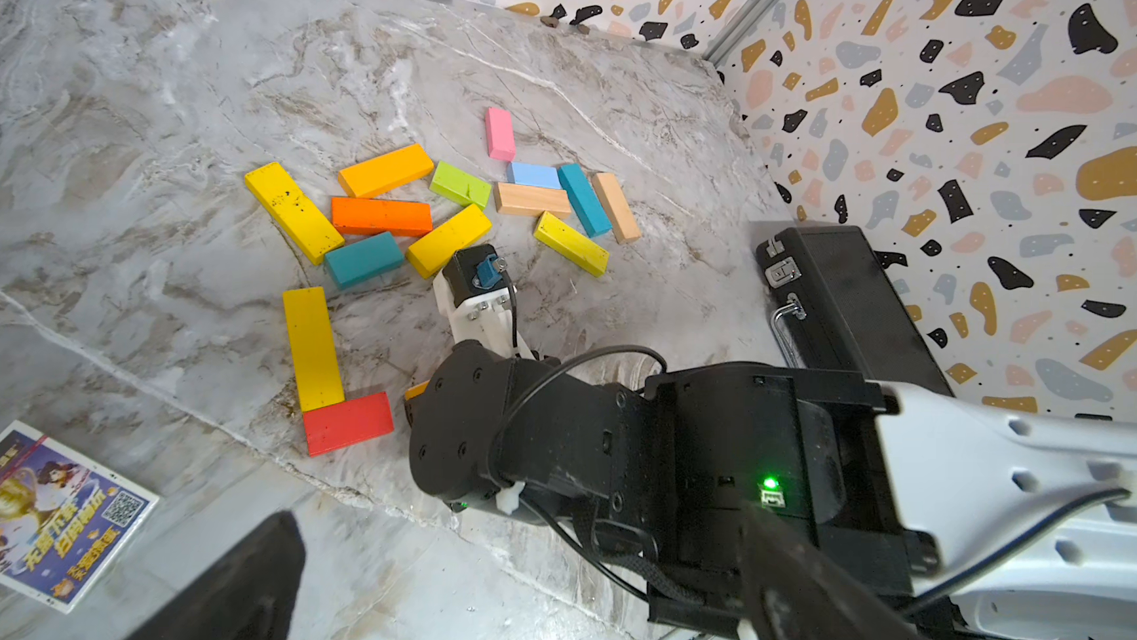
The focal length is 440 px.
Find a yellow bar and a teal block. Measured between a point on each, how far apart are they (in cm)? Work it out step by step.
Yellow bar: at (318, 378), depth ≈ 32.9 cm
Teal block: at (362, 260), depth ≈ 38.0 cm
Difference in the image plane ≈ 8.5 cm
Depth difference = 38.0 - 32.9 = 5.1 cm
Total distance = √(difference in the image plane² + depth difference²) = √(8.5² + 5.1²) = 9.9 cm
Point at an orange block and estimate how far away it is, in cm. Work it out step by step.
Position in the image: (362, 217)
Edges: (331, 215), (431, 219)
Size in pixels = √((431 - 331)² + (219 - 215)²) = 100 px
Real size ≈ 8.7 cm
Distance = focal length · real size / size in pixels = 440 · 8.7 / 100 = 38.3 cm
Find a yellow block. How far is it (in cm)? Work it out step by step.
Position in the image: (270, 181)
Edges: (257, 169), (328, 251)
Size in pixels = √((328 - 257)² + (251 - 169)²) = 108 px
Real size ≈ 9.0 cm
Distance = focal length · real size / size in pixels = 440 · 9.0 / 108 = 36.7 cm
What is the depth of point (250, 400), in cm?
31.9
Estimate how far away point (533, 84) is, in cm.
58.6
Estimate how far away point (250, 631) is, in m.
0.079
